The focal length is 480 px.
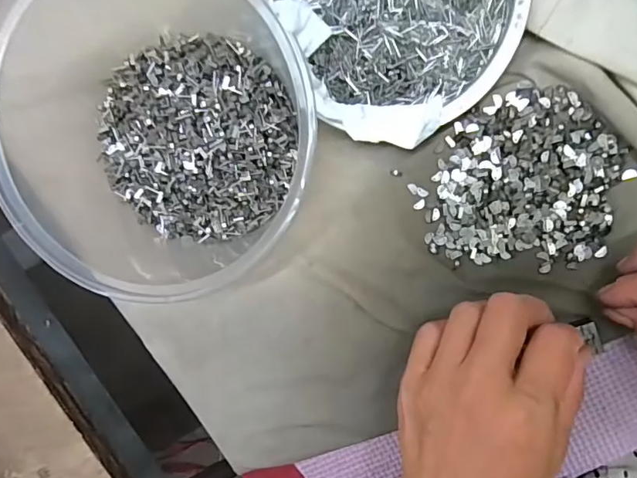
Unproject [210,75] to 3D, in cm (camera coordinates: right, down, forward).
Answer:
(-5.1, -7.8, 24.9)

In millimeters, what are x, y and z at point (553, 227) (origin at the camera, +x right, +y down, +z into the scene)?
(122, -5, 240)

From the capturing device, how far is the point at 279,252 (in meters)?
0.265

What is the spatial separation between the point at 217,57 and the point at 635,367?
27.2 cm

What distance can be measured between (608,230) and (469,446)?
13.5 centimetres

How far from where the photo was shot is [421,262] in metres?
0.256

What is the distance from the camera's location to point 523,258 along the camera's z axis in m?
0.247

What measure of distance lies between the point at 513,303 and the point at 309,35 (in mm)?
161

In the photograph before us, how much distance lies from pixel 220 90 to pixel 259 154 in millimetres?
34

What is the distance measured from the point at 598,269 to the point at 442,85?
124 mm

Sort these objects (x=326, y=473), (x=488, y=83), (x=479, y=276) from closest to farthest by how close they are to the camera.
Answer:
1. (x=488, y=83)
2. (x=479, y=276)
3. (x=326, y=473)

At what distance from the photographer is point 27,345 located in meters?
0.277

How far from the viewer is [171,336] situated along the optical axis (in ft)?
0.956

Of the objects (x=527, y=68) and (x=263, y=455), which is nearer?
(x=527, y=68)

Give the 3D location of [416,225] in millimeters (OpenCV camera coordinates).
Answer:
(53, -6, 254)

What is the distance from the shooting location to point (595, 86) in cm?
22.3

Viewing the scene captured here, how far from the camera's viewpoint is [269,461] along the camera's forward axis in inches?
11.13

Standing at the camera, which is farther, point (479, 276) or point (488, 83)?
point (479, 276)

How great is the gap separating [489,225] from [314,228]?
0.093m

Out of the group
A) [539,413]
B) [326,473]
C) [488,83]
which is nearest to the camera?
[539,413]

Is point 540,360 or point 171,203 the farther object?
point 171,203

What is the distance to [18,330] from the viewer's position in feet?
0.913

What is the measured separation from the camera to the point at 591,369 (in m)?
0.248
